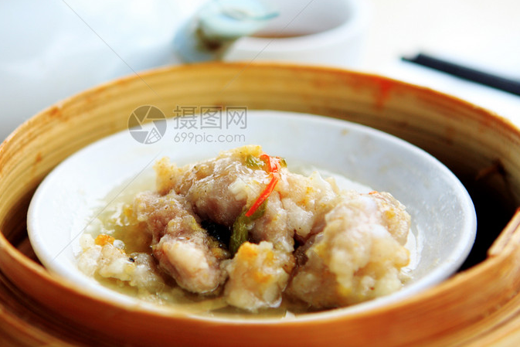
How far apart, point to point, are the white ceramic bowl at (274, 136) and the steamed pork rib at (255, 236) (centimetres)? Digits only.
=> 6
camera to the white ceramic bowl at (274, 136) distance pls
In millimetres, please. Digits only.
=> 291
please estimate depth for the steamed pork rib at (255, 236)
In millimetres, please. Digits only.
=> 234
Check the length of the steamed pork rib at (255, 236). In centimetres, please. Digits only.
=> 8
